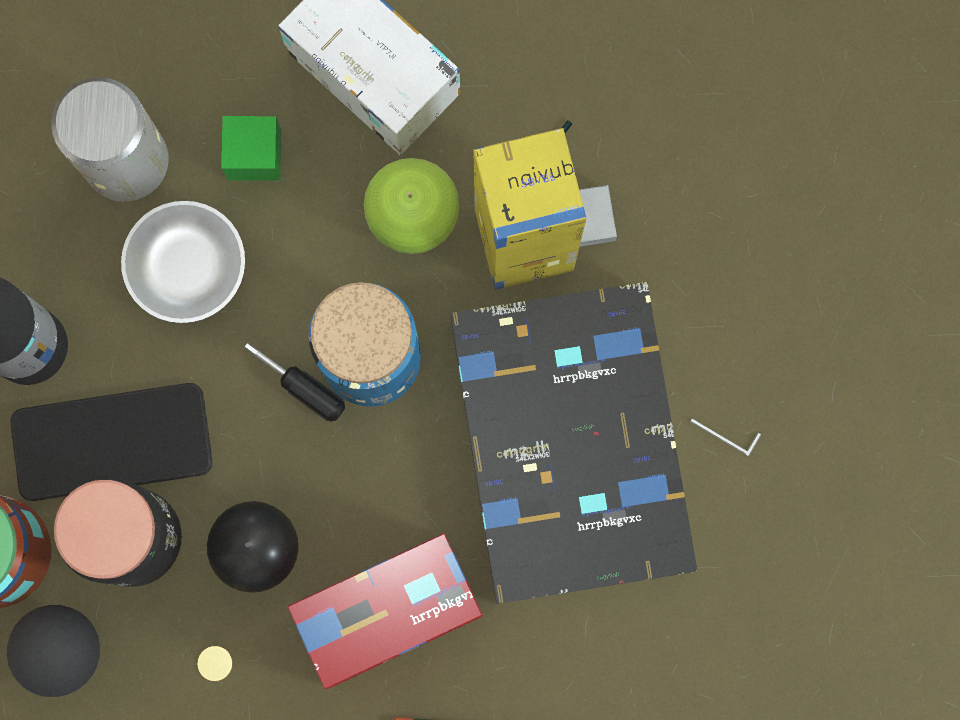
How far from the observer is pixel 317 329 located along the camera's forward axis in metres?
1.402

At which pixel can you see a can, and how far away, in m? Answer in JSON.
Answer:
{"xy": [110, 139], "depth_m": 1.434}

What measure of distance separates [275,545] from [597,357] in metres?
0.275

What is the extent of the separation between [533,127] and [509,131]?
0.019 metres

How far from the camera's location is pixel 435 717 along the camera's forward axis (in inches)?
59.04

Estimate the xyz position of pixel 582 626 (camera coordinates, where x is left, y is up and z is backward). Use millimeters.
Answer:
(-76, -198, -1509)

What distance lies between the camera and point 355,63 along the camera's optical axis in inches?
58.85

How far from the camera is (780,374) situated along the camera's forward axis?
1.534 meters

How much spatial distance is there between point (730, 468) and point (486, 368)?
200 millimetres

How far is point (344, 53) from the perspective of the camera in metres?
1.496

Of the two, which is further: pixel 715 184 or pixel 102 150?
pixel 715 184

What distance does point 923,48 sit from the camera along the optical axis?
1.568 metres

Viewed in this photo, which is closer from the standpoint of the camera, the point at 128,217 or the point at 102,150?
the point at 102,150

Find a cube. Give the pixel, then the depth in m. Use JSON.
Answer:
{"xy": [251, 148], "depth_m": 1.517}

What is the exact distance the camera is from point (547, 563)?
1484 mm

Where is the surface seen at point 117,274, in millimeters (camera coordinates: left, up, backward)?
(276, 65, -1545)

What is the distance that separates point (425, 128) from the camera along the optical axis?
5.104 ft

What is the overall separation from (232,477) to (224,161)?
23.7 centimetres
